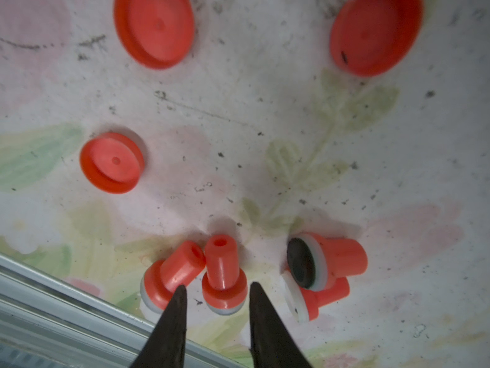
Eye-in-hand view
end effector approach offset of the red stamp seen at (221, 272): 1.4 cm
